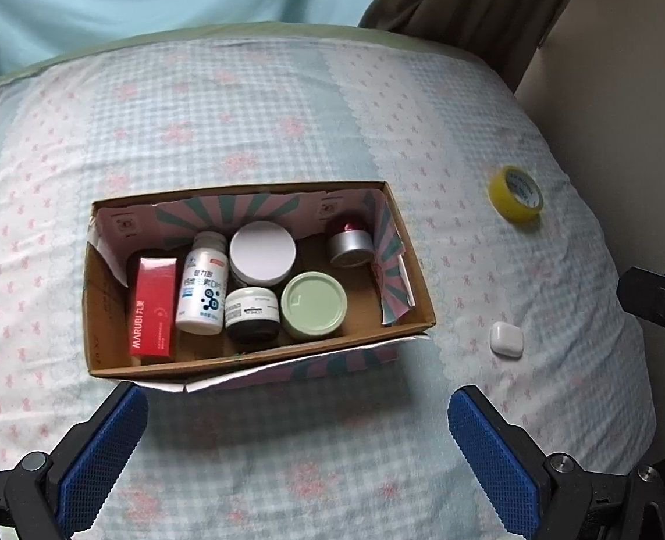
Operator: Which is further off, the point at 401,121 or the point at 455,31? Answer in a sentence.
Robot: My answer is the point at 455,31.
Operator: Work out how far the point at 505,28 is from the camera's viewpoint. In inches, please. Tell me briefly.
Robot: Close to 29.7 in.
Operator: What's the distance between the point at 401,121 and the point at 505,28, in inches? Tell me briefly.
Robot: 23.7 in or so.
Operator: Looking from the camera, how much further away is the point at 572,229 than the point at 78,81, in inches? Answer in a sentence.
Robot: The point at 572,229 is farther by 4.5 in.
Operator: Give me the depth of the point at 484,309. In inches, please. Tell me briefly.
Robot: Approximately 18.1 in.
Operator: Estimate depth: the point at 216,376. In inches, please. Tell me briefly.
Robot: Roughly 10.5 in.
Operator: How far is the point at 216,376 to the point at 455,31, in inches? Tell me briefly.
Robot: Approximately 38.7 in.
